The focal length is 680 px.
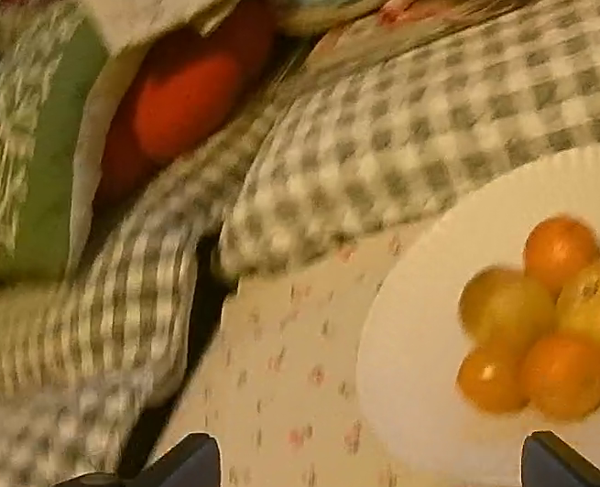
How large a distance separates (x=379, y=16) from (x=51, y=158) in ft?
1.116

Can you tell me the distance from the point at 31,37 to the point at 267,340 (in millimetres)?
433

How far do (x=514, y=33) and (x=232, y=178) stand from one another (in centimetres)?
29.3

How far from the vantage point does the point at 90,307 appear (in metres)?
0.562

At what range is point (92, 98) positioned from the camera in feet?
2.013

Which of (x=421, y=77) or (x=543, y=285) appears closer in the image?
(x=543, y=285)

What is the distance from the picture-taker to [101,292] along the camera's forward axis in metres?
0.560

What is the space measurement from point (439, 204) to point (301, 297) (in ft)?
0.390

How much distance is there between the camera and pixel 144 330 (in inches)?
20.23

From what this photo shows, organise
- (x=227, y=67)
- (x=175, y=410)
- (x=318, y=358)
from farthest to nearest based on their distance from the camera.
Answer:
(x=227, y=67), (x=175, y=410), (x=318, y=358)

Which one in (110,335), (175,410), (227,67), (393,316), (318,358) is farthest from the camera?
(227,67)

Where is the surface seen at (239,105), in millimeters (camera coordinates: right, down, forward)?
(-67, -149, 729)

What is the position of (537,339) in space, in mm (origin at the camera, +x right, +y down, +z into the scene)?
(105, 42, 290)

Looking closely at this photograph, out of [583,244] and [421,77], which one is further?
[421,77]

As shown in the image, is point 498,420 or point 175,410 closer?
point 498,420

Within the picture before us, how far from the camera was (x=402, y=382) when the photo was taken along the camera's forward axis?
1.067 feet

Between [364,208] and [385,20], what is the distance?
8.93 inches

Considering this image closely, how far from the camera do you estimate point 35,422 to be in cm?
48.0

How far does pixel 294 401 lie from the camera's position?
41.6 centimetres

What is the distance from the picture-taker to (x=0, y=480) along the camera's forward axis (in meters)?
0.437

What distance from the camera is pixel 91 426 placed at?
449 millimetres

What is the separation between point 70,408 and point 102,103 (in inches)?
11.62

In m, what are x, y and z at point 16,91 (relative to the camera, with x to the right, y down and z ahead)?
(-0.280, -0.151, 0.621)
